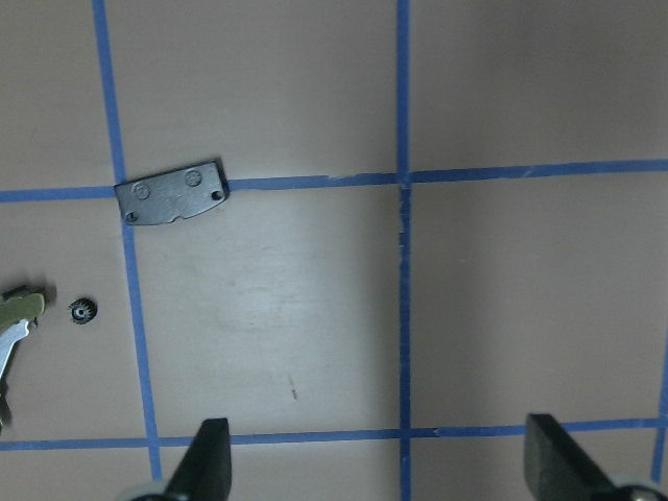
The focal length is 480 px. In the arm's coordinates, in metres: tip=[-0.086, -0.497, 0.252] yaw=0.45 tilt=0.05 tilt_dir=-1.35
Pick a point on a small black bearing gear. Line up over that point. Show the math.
Small black bearing gear: pixel (81, 310)
Going straight down, the gripper lands at: (356, 267)
Offset right in the image ~ -0.246 m
Offset up in the image ~ -0.032 m
Image right, in the arm's axes = (cos(yaw), sin(yaw)) = (cos(0.45), sin(0.45)) = (0.900, 0.435)
Image up, in the arm's axes = (-sin(yaw), cos(yaw)) = (-0.435, 0.900)
Move = offset right * image right + offset up * image up = -0.246 * (0.900, 0.435) + (-0.032) * (-0.435, 0.900) = (-0.207, -0.136) m
Target = tip + move = (-0.086, -0.497) + (-0.207, -0.136) = (-0.293, -0.633) m
Distance to move = sqrt((-0.207)**2 + (-0.136)**2) = 0.248 m
Lined up already (within 0.02 m)? 0.248 >= 0.02, so no
